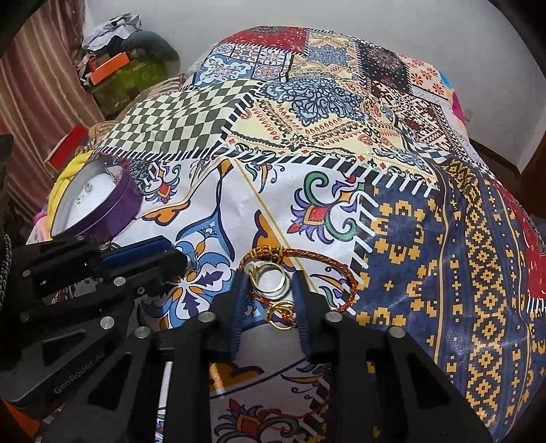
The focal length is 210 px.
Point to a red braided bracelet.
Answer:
(341, 273)

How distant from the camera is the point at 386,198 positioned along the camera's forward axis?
122mm

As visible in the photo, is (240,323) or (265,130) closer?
(240,323)

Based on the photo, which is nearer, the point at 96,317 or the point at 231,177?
the point at 96,317

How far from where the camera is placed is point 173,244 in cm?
14.1

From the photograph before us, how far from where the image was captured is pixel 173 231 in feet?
0.476

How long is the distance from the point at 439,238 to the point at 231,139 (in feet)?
0.554

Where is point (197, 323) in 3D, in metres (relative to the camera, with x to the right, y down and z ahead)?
(-0.027, 0.039, 0.074)

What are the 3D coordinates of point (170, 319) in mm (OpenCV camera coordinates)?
(-58, 57, 110)

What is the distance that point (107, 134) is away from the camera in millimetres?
231

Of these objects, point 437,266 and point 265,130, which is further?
point 265,130

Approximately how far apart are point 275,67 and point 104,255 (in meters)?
0.511

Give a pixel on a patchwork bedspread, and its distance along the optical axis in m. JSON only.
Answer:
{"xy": [341, 102], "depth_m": 0.195}

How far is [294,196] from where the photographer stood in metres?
0.131

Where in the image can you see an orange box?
(109,66)

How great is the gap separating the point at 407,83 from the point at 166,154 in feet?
1.850

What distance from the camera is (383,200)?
0.402 feet

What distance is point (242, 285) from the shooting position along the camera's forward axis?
4.15 inches

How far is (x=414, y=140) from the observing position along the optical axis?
204 millimetres
